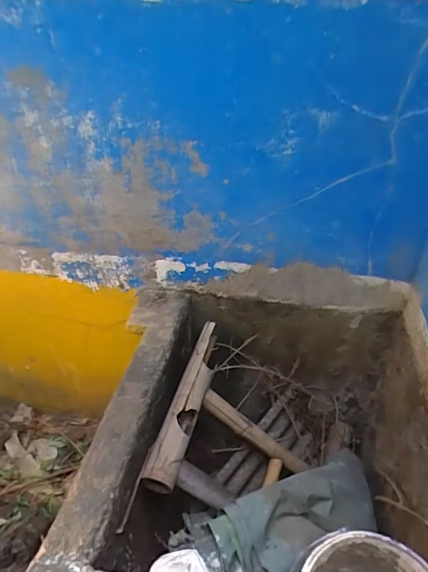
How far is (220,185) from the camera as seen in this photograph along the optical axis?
106.4cm

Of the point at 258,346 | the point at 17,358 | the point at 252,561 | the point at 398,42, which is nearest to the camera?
the point at 398,42

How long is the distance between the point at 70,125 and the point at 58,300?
622 mm

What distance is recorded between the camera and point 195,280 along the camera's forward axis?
4.170 ft

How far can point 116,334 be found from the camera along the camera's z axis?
4.845 ft

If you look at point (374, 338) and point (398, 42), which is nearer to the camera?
point (398, 42)

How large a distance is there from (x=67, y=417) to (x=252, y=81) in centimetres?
156.2

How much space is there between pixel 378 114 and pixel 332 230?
298 millimetres

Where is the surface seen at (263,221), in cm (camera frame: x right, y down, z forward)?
(13.2, -17.3, 110.9)

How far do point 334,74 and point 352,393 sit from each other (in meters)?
1.050

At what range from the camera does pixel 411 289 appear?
1.125 meters

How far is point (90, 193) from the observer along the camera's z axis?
114.7 cm

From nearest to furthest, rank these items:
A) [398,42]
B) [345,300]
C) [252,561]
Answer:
[398,42] < [252,561] < [345,300]

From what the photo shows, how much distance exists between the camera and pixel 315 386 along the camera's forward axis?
143.8cm

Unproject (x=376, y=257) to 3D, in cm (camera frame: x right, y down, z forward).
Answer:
(43.6, -7.6, 110.5)

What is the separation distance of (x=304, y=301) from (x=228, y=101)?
60.4 cm

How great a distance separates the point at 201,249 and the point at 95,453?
60.5cm

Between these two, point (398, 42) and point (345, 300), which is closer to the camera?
point (398, 42)

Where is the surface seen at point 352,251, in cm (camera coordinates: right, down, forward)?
(37.5, -9.2, 111.0)

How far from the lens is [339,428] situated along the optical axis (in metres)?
1.494

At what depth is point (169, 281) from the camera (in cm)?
128.5

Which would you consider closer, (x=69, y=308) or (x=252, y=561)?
(x=252, y=561)

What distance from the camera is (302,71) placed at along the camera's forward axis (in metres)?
0.896
